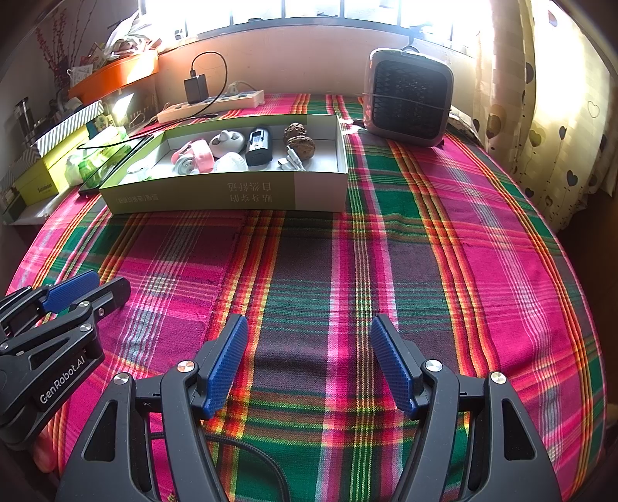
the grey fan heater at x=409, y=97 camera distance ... 9 inches
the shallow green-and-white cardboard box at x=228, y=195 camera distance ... 7 inches
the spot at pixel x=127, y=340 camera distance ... 4 inches
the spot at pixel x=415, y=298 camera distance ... 5 inches
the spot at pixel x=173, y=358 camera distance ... 4 inches
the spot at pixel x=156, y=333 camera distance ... 5 inches
